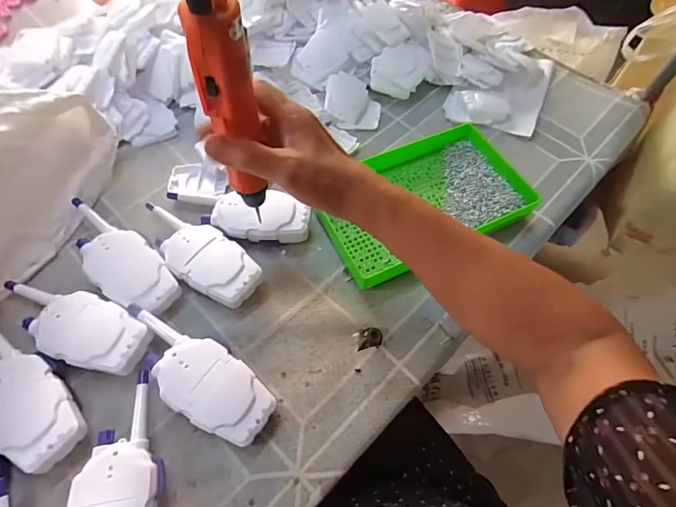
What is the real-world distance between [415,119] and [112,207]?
1.344 ft

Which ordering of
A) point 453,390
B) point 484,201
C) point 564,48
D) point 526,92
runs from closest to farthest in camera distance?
point 484,201, point 526,92, point 564,48, point 453,390

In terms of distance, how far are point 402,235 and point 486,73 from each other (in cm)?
39.3

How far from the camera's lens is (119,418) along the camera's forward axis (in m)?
0.367

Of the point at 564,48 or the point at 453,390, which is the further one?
the point at 453,390

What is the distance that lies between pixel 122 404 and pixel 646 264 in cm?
110.2

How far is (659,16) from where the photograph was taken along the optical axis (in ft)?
1.740

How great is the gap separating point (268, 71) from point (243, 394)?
1.385ft

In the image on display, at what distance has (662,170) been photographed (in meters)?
0.568

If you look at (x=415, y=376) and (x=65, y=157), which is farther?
(x=65, y=157)

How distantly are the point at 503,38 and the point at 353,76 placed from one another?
0.825ft

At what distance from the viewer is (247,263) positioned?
0.417m

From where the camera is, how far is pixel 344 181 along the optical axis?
29.2cm

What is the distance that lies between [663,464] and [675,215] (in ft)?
1.745

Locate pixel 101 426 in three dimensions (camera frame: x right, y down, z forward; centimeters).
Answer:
(-21.1, 15.4, 36.4)

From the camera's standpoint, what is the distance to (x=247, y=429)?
34.5cm

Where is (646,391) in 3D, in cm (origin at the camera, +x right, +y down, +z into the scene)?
(17.9, 8.0, 23.6)

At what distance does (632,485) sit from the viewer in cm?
20.2

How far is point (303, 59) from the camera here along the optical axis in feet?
1.804

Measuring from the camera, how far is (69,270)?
0.443m

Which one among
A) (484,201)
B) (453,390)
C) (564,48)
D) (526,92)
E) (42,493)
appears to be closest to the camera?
(42,493)

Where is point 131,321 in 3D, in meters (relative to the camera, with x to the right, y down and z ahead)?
(-0.193, 0.063, 0.381)

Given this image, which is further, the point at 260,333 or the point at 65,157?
the point at 65,157
